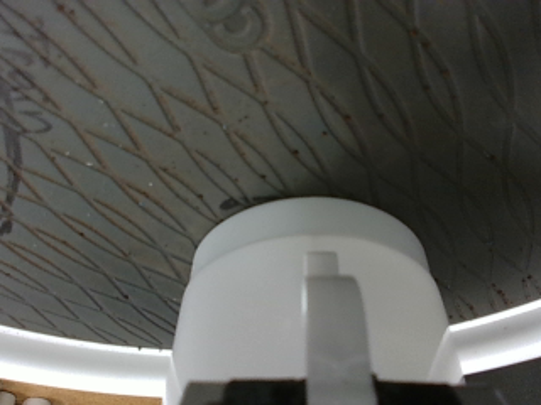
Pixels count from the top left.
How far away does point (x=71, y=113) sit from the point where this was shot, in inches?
4.0
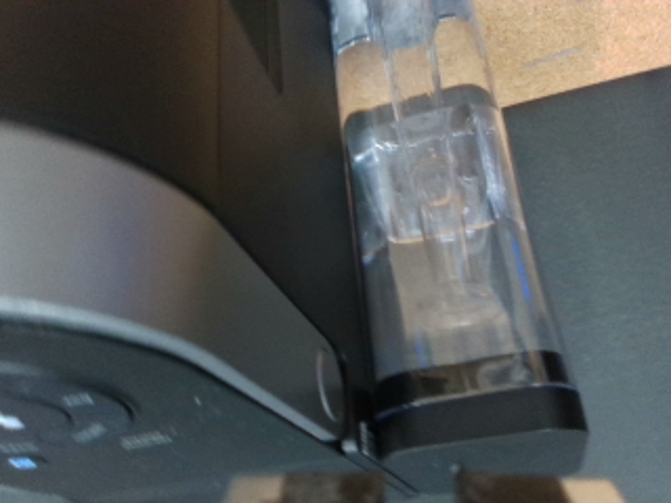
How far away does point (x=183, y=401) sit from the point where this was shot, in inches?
5.9
